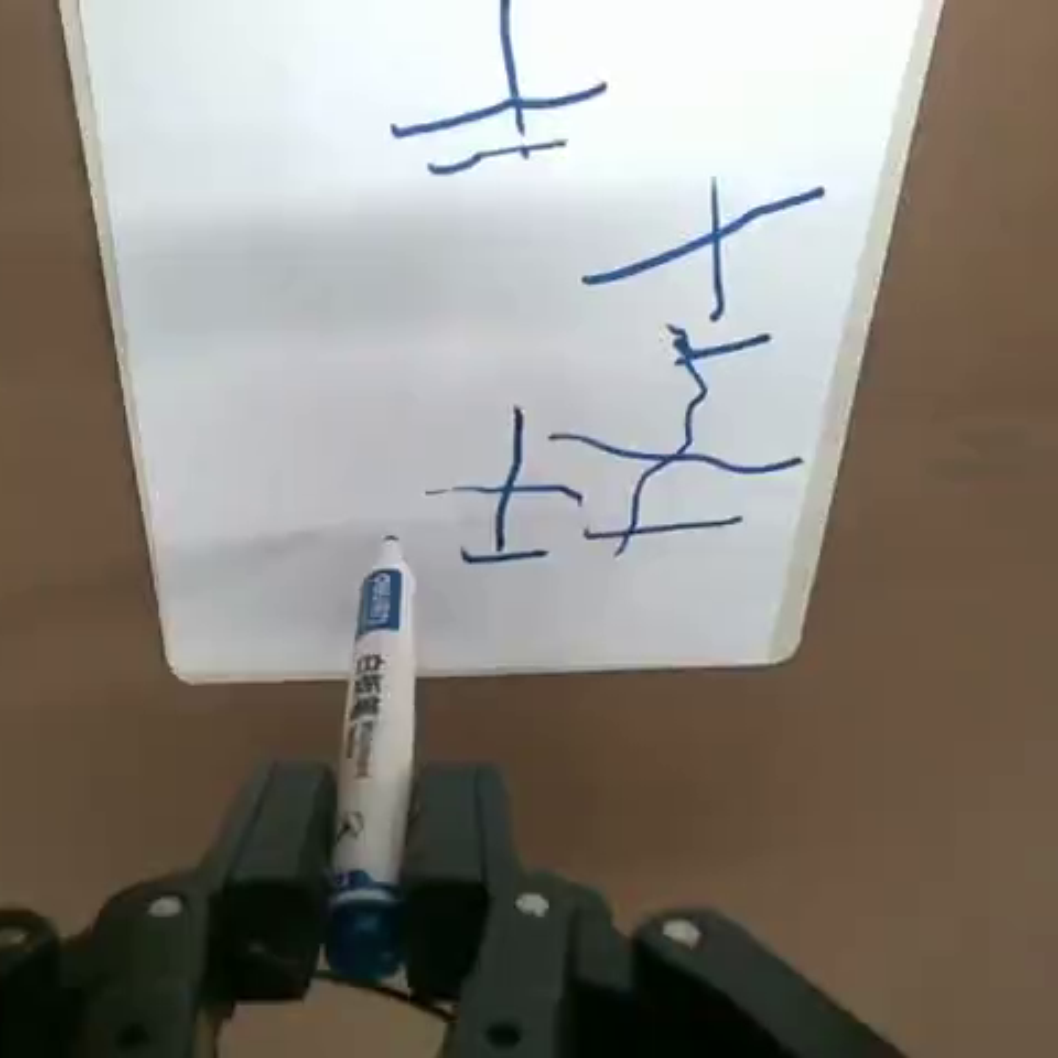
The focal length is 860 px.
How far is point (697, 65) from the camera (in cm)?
21.8
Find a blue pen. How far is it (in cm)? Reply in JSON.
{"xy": [378, 726], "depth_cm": 15.3}
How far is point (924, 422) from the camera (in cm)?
26.7
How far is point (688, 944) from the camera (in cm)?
9.5
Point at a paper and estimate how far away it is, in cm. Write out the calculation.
Pixel: (497, 285)
Endpoints: (117, 340), (862, 340)
Size in pixels = 862 − 117 = 745 px
Physical size ≈ 21.9 cm
Distance = focal length × physical size ÷ size in pixels = 860 × 21.9 ÷ 745 = 25.3 cm
